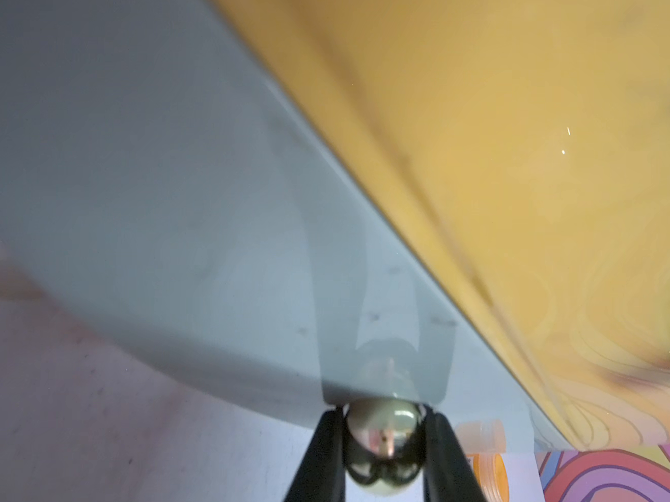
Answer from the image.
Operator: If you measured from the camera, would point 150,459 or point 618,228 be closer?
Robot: Point 618,228
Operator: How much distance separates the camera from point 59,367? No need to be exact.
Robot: 9 centimetres
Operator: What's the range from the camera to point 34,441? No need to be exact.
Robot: 9 centimetres
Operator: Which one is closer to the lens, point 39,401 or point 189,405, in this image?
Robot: Point 39,401
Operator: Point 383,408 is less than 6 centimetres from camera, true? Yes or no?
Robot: No
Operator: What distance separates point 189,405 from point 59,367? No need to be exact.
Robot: 4 centimetres
